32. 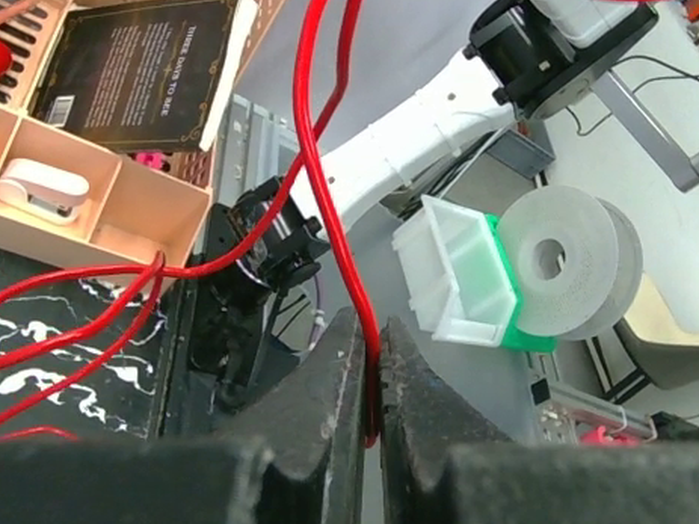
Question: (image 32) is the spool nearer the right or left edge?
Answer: right

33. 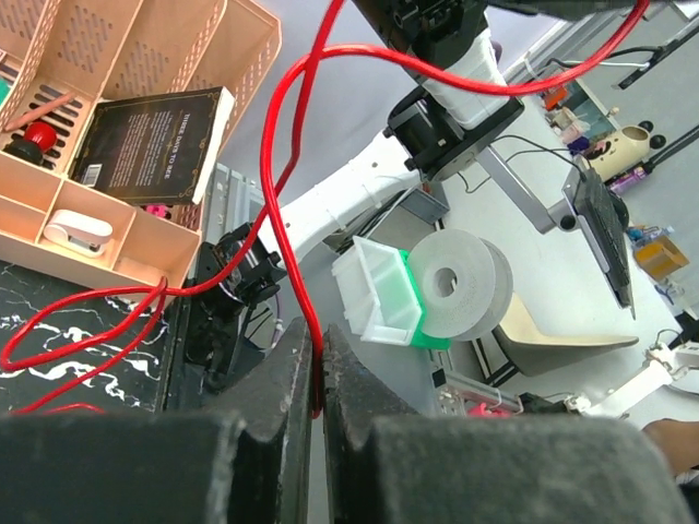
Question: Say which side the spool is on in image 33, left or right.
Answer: right

